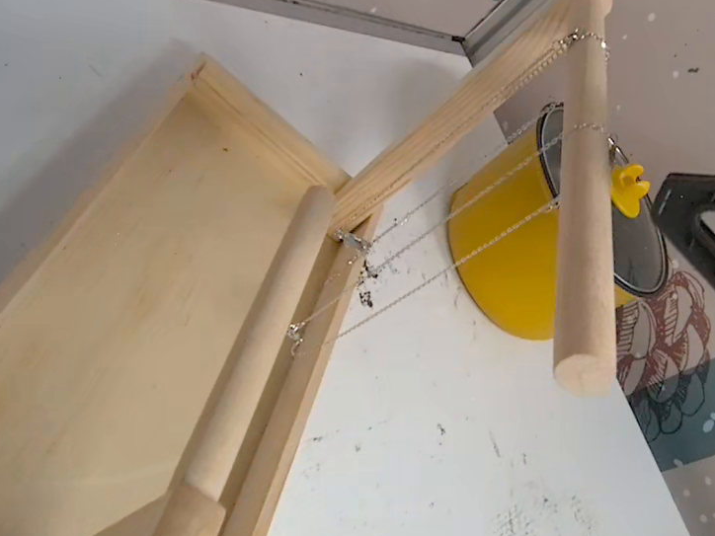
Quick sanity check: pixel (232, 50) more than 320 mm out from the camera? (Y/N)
Y
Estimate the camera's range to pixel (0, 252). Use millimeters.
356 mm
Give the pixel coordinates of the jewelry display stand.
(72, 382)
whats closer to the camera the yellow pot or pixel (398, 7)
The yellow pot
